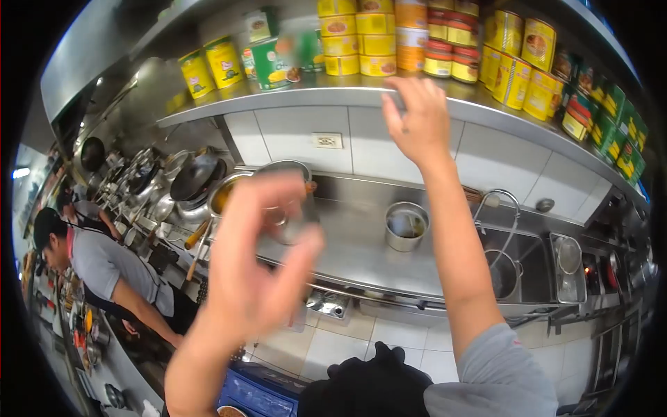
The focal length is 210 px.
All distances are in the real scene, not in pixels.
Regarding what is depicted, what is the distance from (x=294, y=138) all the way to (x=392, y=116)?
64.5 centimetres

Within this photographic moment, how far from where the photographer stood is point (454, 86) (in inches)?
16.02

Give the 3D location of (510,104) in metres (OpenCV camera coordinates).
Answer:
(0.357, -0.227, 0.291)

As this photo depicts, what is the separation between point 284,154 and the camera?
899 millimetres

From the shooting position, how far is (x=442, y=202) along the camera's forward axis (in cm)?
28.6

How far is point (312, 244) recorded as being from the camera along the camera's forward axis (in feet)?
0.57

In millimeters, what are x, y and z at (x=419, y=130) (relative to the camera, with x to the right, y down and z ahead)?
(109, -112, 259)

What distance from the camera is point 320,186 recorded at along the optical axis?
4.471ft

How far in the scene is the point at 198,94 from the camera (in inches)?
22.46

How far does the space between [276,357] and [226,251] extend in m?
1.52

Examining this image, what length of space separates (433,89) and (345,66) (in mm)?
240

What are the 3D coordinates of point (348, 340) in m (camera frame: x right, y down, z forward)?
(0.069, 0.852, 1.259)

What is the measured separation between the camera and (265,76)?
371 millimetres

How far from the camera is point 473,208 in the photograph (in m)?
0.76

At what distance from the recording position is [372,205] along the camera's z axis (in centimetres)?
126.4

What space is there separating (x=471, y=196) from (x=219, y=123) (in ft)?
3.85
